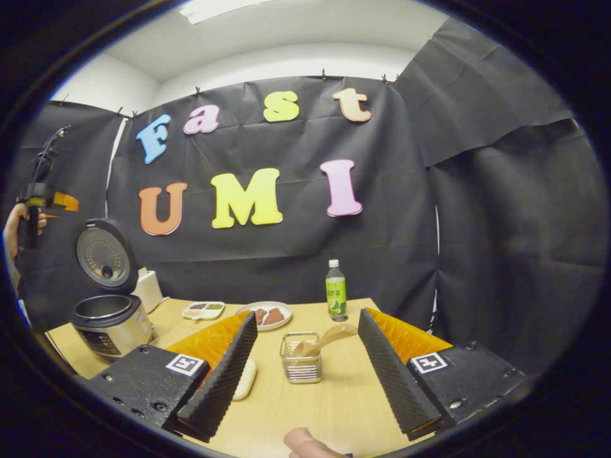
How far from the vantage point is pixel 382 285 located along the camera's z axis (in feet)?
3.042

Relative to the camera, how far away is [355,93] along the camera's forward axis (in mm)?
928

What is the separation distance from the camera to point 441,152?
74.4 cm

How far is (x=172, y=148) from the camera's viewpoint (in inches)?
35.35

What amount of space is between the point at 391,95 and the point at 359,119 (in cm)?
33.1

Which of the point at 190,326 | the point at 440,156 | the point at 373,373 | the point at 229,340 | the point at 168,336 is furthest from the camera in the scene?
the point at 440,156

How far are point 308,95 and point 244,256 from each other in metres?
1.075

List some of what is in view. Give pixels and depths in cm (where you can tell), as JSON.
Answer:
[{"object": "green bottle", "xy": [335, 297], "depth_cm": 61.7}, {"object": "white box", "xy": [149, 289], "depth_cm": 63.9}, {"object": "small divided tray", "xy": [203, 310], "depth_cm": 66.9}, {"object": "rice cooker", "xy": [111, 324]}, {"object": "wooden spoon", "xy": [326, 338], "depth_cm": 29.1}, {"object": "wire chopstick holder", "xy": [301, 367]}]

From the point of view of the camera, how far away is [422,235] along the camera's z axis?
0.900 metres

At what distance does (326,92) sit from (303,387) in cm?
144.8

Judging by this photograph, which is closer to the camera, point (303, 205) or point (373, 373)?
point (373, 373)

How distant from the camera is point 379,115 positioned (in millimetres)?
904

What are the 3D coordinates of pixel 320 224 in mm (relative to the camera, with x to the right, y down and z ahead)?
(71, -26, 955)

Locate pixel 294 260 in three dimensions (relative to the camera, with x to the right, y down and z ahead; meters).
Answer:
(-0.053, 0.170, 0.959)

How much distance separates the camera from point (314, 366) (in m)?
0.307

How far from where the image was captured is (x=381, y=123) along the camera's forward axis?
0.904 meters

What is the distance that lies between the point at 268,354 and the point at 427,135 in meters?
1.225

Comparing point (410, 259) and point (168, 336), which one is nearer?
point (168, 336)
